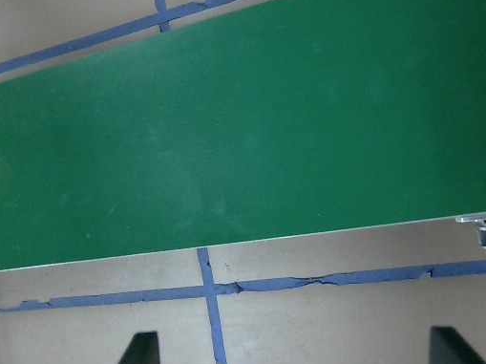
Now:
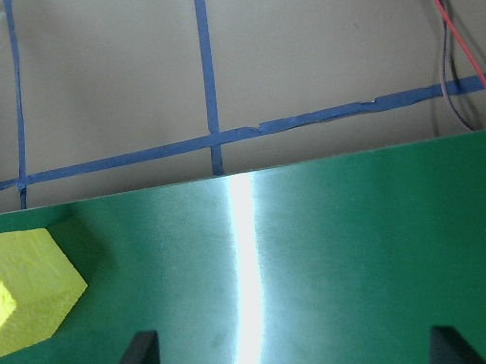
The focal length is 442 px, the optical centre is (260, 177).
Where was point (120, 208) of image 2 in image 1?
[80, 73]
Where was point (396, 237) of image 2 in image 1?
[336, 61]
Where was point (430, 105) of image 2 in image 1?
out of view
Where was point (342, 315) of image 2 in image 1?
[293, 134]
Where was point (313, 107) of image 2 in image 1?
out of view
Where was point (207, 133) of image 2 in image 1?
[154, 11]
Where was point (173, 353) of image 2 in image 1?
[144, 196]
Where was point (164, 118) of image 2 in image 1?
[109, 1]
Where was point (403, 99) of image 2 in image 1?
out of view
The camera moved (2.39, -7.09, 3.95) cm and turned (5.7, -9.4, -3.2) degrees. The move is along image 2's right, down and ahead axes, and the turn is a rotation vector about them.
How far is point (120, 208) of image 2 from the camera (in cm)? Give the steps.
In image 1: (80, 73)
Lens distortion: small
With the camera's turn undone = (80, 73) rotated by (-5.7, 9.4, 3.2) degrees = (167, 115)
Disparity in y = 115 - 208 = -93 px
Pixels from centre = 115 - 177 = -62 px
Depth = (focal length * move down - pixels from centre * move ahead) / disparity = (442 * (-7.09) - (-62) * 3.95) / (-93) = (-3133.78 - (-244.9)) / (-93) = -2888.88 / (-93) = 31.1 cm
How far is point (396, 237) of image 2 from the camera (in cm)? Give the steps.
In image 1: (336, 61)
Lens distortion: small
With the camera's turn undone = (336, 61) rotated by (-5.7, 9.4, 3.2) degrees = (417, 110)
Disparity in y = 110 - 237 = -127 px
Pixels from centre = 110 - 177 = -67 px
Depth = (focal length * move down - pixels from centre * move ahead) / disparity = (442 * (-7.09) - (-67) * 3.95) / (-127) = (-3133.78 - (-264.65)) / (-127) = -2869.13 / (-127) = 22.6 cm
